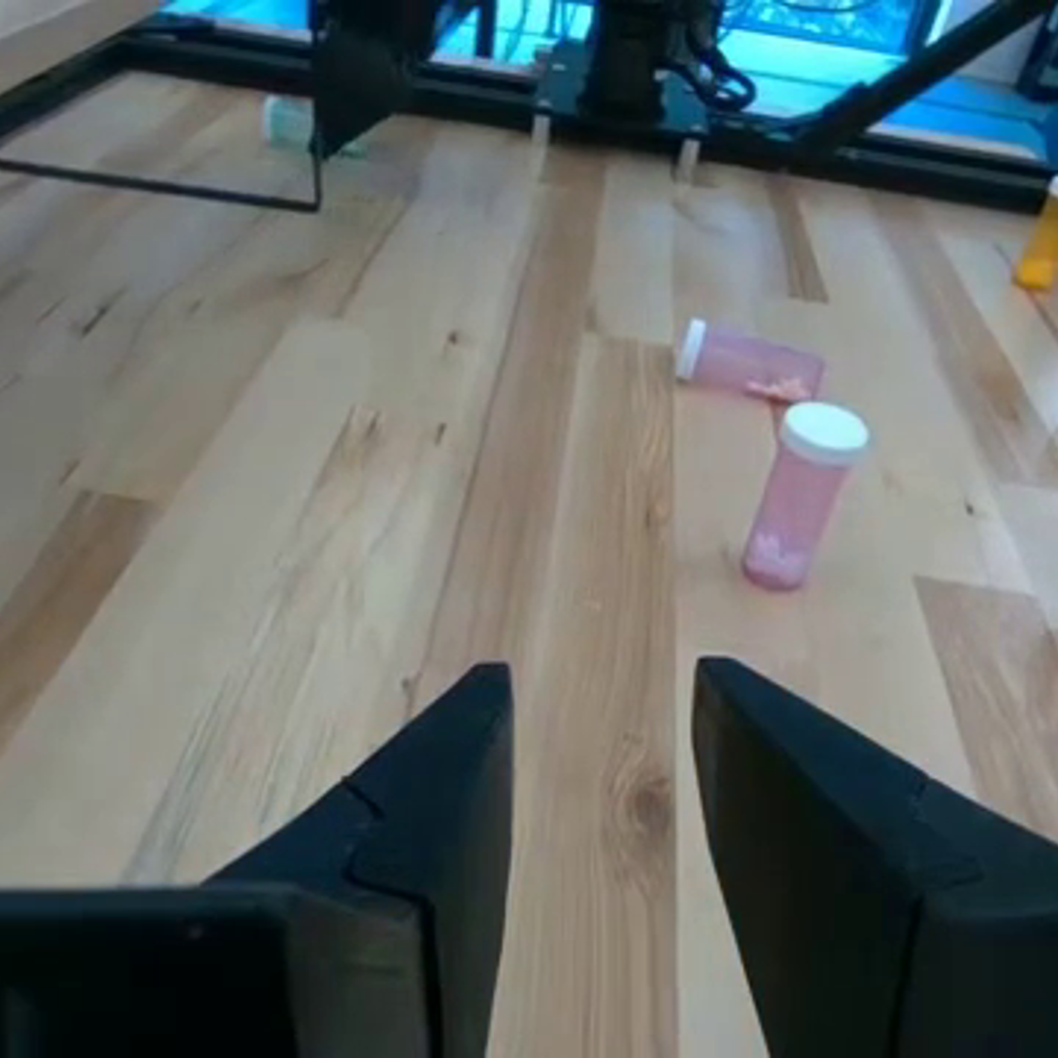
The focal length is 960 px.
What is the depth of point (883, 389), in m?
0.454
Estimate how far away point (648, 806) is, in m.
0.254
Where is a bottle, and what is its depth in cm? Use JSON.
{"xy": [821, 430], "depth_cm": 29.7}
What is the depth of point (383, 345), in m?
0.427
